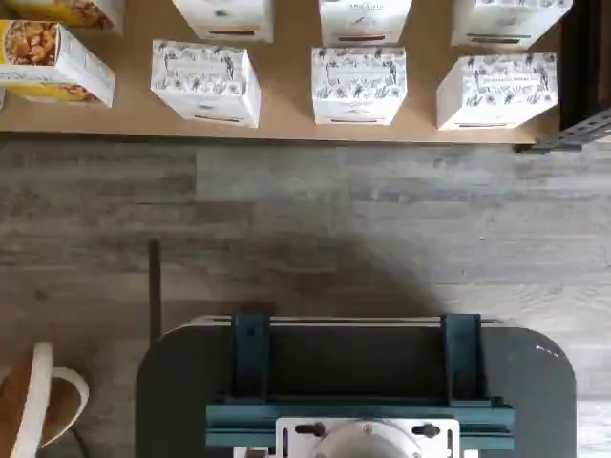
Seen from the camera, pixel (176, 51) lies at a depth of 751 mm.
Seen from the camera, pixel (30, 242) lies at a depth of 1020 mm.
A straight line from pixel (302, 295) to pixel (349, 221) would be 154 mm long.
